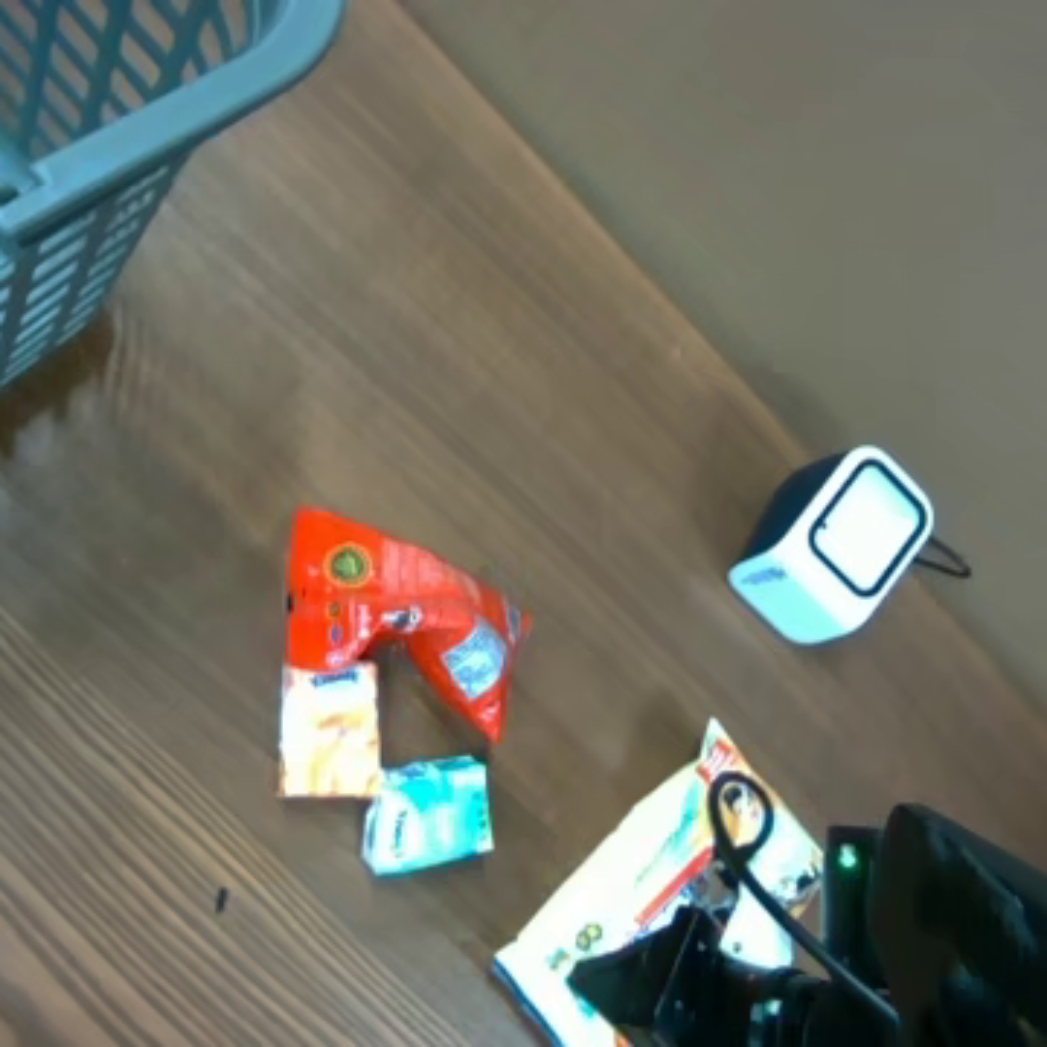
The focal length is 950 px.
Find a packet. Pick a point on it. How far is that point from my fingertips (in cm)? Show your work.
Where the fingertips would meet: pixel (393, 859), depth ≈ 9.5 cm
Packet: pixel (431, 812), depth ≈ 52.3 cm
Forward = object depth - fingertip depth = 52.3 - 9.5 = 42.8 cm
Right of the fingertips ≈ 1.7 cm
Down from the fingertips ≈ 12.6 cm
Total distance = √(forward² + right² + down²) = √(42.8² + 1.7² + 12.6²) = 44.6 cm
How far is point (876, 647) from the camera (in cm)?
73.7
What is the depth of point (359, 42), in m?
0.681
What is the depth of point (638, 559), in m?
0.665
